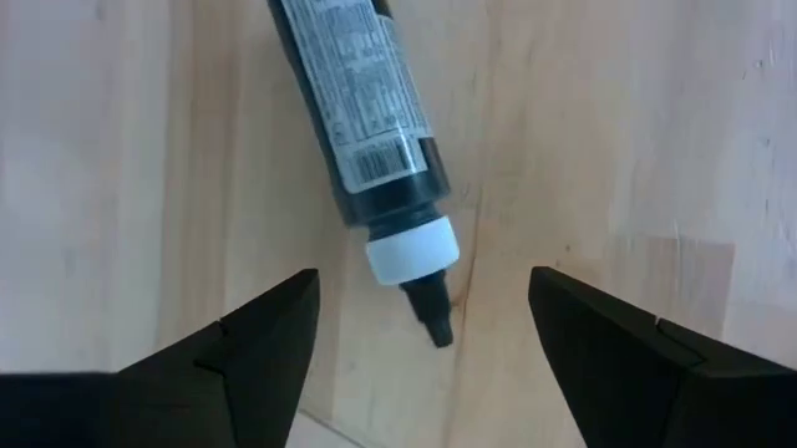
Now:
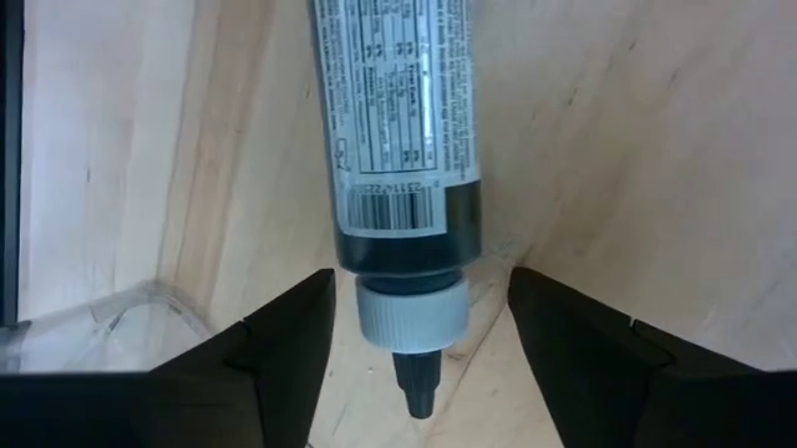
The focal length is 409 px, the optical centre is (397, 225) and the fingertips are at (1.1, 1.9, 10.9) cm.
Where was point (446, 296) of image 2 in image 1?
[435, 224]
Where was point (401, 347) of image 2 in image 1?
[408, 276]
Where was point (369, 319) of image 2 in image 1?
[378, 261]
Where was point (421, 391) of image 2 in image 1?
[439, 319]
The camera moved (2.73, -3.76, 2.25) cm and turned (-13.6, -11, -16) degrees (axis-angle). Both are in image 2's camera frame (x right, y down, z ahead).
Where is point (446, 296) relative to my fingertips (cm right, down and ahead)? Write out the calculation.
Same point in image 1: (435, 224)
Lens distortion: small
Corrected for the turn = (435, 224) rotated by (13.6, 11, 16) degrees = (531, 147)
Disparity in y = 147 − 296 = -149 px
Pixels from centre = 147 − 225 = -78 px
Depth = (focal length × move down − pixels from centre × move ahead) / disparity = (409 × (-3.76) − (-78) × 2.25) / (-149) = (-1537.84 − (-175.5)) / (-149) = -1362.34 / (-149) = 9.1 cm
Right of the camera = (x − centre x) × depth / focal length = (446 − 397) × 9.1 / 409 = 1.1 cm
Down from the camera = (y − centre y) × depth / focal length = (296 − 225) × 9.1 / 409 = 1.6 cm
From the fingertips = (right, down, depth) − fingertips = (1.1, 1.6, 9.1) − (1.1, 1.9, 10.9) = (0.0, -0.3, -1.8) cm
Would closing now pinch that exact spot? yes
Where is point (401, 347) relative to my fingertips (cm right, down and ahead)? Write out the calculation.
Same point in image 1: (408, 276)
Lens distortion: small
Corrected for the turn = (408, 276) rotated by (13.6, 11, 16) degrees = (486, 192)
Disparity in y = 192 − 347 = -155 px
Pixels from centre = 192 − 225 = -33 px
Depth = (focal length × move down − pixels from centre × move ahead) / disparity = (409 × (-3.76) − (-33) × 2.25) / (-155) = (-1537.84 − (-74.25)) / (-155) = -1463.59 / (-155) = 9.4 cm
Right of the camera = (x − centre x) × depth / focal length = (401 − 397) × 9.4 / 409 = 0.1 cm
Down from the camera = (y − centre y) × depth / focal length = (347 − 225) × 9.4 / 409 = 2.8 cm
From the fingertips = (right, down, depth) − fingertips = (0.1, 2.8, 9.4) − (1.1, 1.9, 10.9) = (-1.0, 0.9, -1.5) cm
Would closing now pinch that exact spot? yes
